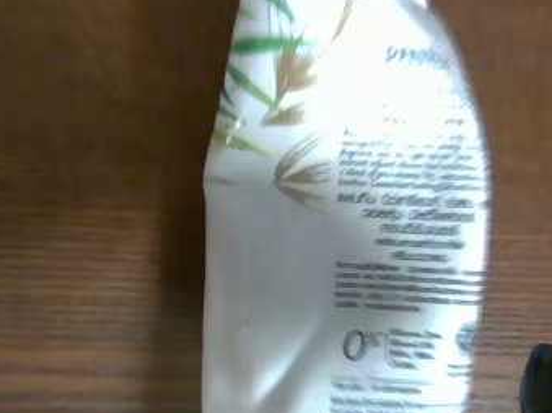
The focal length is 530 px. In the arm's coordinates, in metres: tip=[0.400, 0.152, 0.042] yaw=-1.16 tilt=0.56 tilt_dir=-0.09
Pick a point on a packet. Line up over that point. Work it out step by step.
Packet: pixel (347, 187)
Spot straight below the gripper: (223, 349)
Error right in the image ≈ 0.022 m
Error up in the image ≈ 0.034 m
Image right, in the arm's axes = (cos(yaw), sin(yaw)) = (cos(-1.16), sin(-1.16)) = (0.399, -0.917)
Image up, in the arm's axes = (-sin(yaw), cos(yaw)) = (0.917, 0.399)
Move = error right × image right + error up × image up = 0.022 × (0.399, -0.917) + 0.034 × (0.917, 0.399) = (0.040, -0.007) m
New position = tip + move = (0.400, 0.152) + (0.040, -0.007) = (0.440, 0.145) m
Length of the move = √(0.040² + (-0.007)²) = 0.041 m
Lined up before moving (within 0.02 m)? 0.041 ≥ 0.02, so no
